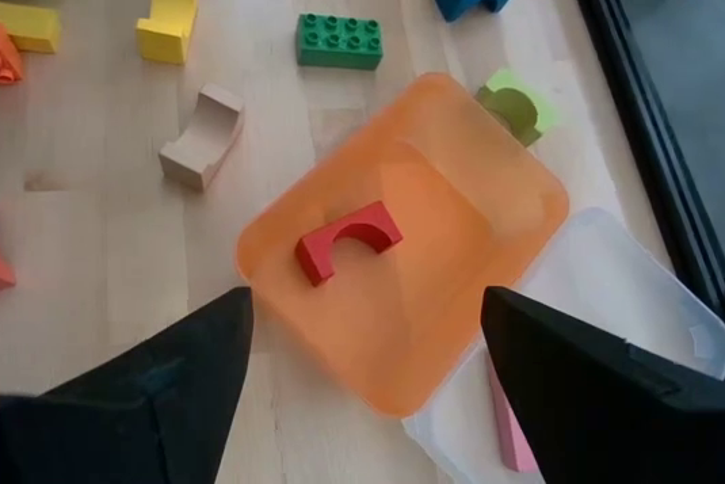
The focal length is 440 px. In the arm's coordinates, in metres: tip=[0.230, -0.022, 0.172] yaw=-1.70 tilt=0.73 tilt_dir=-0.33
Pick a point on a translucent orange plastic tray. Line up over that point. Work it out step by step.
Translucent orange plastic tray: pixel (385, 321)
Going straight down, the gripper lands at: (292, 365)
Error right in the image ≈ 0.062 m
Error up in the image ≈ 0.030 m
Image right, in the arm's axes = (cos(yaw), sin(yaw)) = (cos(-1.70), sin(-1.70)) = (-0.129, -0.992)
Image up, in the arm's axes = (-sin(yaw), cos(yaw)) = (0.992, -0.129)
Move = error right × image right + error up × image up = 0.062 × (-0.129, -0.992) + 0.030 × (0.992, -0.129) = (0.022, -0.065) m
Target = tip + move = (0.230, -0.022) + (0.022, -0.065) = (0.252, -0.087) m
Length of the move = √(0.022² + (-0.065)²) = 0.069 m
Lined up to begin with (within 0.02 m)? 0.069 ≥ 0.02, so no
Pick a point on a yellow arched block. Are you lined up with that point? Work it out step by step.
Yellow arched block: pixel (161, 30)
Going straight down, the gripper lands at: (292, 365)
Error right in the image ≈ -0.099 m
Error up in the image ≈ 0.210 m
Image right, in the arm's axes = (cos(yaw), sin(yaw)) = (cos(-1.70), sin(-1.70)) = (-0.129, -0.992)
Image up, in the arm's axes = (-sin(yaw), cos(yaw)) = (0.992, -0.129)
Move = error right × image right + error up × image up = -0.099 × (-0.129, -0.992) + 0.210 × (0.992, -0.129) = (0.221, 0.071) m
Target = tip + move = (0.230, -0.022) + (0.221, 0.071) = (0.451, 0.049) m
Length of the move = √(0.221² + 0.071²) = 0.232 m
Lined up (within 0.02 m)? 0.232 ≥ 0.02, so no
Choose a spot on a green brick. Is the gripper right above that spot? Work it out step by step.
Green brick: pixel (336, 41)
Going straight down, the gripper lands at: (292, 365)
Error right in the image ≈ 0.022 m
Error up in the image ≈ 0.234 m
Image right, in the arm's axes = (cos(yaw), sin(yaw)) = (cos(-1.70), sin(-1.70)) = (-0.129, -0.992)
Image up, in the arm's axes = (-sin(yaw), cos(yaw)) = (0.992, -0.129)
Move = error right × image right + error up × image up = 0.022 × (-0.129, -0.992) + 0.234 × (0.992, -0.129) = (0.229, -0.052) m
Target = tip + move = (0.230, -0.022) + (0.229, -0.052) = (0.459, -0.074) m
Length of the move = √(0.229² + (-0.052)²) = 0.235 m
Lined up (within 0.02 m)? 0.235 ≥ 0.02, so no
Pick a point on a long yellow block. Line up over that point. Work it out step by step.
Long yellow block: pixel (33, 25)
Going straight down, the gripper lands at: (292, 365)
Error right in the image ≈ -0.181 m
Error up in the image ≈ 0.209 m
Image right, in the arm's axes = (cos(yaw), sin(yaw)) = (cos(-1.70), sin(-1.70)) = (-0.129, -0.992)
Image up, in the arm's axes = (-sin(yaw), cos(yaw)) = (0.992, -0.129)
Move = error right × image right + error up × image up = -0.181 × (-0.129, -0.992) + 0.209 × (0.992, -0.129) = (0.231, 0.153) m
Target = tip + move = (0.230, -0.022) + (0.231, 0.153) = (0.461, 0.131) m
Length of the move = √(0.231² + 0.153²) = 0.277 m
Lined up to begin with (within 0.02 m)? 0.277 ≥ 0.02, so no
